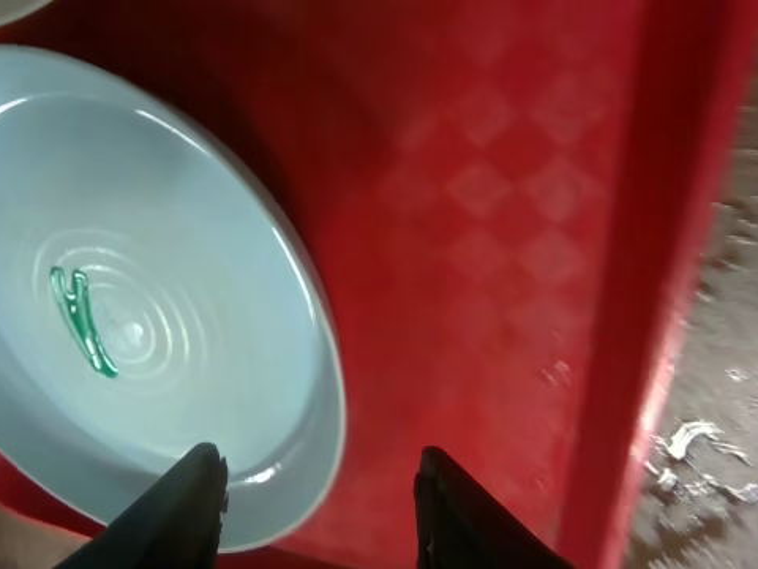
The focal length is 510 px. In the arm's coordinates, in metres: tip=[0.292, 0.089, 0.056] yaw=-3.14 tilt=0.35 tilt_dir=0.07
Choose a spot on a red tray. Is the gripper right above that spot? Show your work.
Red tray: pixel (484, 139)
Spot straight below the gripper: (393, 310)
Error right in the picture ≈ 0.018 m
Error up in the picture ≈ 0.050 m
Picture right, in the arm's axes = (cos(yaw), sin(yaw)) = (cos(-3.14), sin(-3.14)) = (-1.000, -0.002)
Picture up, in the arm's axes = (-sin(yaw), cos(yaw)) = (0.002, -1.000)
Move = error right × picture right + error up × picture up = 0.018 × (-1.000, -0.002) + 0.050 × (0.002, -1.000) = (-0.018, -0.050) m
Target = tip + move = (0.292, 0.089) + (-0.018, -0.050) = (0.274, 0.039) m
Distance to move = √((-0.018)² + (-0.050)²) = 0.053 m
Lined up (within 0.02 m)? 0.053 ≥ 0.02, so no
